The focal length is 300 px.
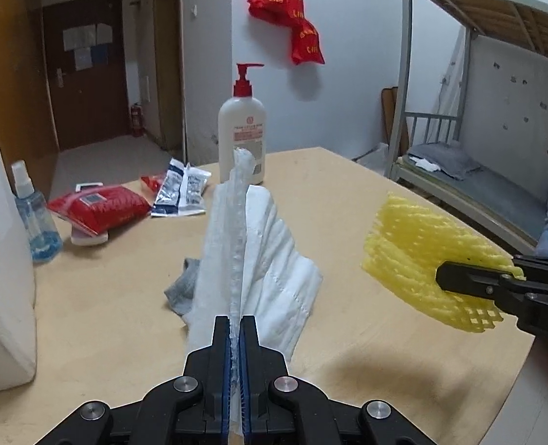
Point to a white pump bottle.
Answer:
(243,123)

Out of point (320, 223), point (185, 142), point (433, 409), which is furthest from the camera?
point (185, 142)

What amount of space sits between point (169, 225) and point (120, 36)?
393.2cm

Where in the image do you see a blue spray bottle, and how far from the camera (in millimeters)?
(34, 215), 270 millimeters

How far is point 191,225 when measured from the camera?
0.380m

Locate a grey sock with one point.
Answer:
(185, 286)

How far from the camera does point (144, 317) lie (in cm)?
24.3

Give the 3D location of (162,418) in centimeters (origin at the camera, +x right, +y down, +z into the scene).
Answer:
(-2.6, 4.8, 5.8)

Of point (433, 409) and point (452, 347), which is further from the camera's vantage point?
point (452, 347)

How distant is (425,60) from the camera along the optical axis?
1.939 metres

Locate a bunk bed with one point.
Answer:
(491,183)

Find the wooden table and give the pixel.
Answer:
[329,347]

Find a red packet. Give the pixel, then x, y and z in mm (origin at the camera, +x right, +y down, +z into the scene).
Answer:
(100, 206), at (-202, -23, 309)

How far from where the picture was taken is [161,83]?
2.586 meters

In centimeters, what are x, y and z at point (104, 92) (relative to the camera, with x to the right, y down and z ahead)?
(-211.4, -174.8, 317.3)

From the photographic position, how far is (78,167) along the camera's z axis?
2.602 m

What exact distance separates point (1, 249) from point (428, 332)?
39.8 centimetres

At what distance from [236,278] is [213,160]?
1977 millimetres

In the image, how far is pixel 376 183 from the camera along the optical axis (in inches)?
21.59

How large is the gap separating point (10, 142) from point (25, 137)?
0.452m

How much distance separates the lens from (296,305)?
0.512 feet

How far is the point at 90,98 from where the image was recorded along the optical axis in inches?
121.53

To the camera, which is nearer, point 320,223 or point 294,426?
point 294,426
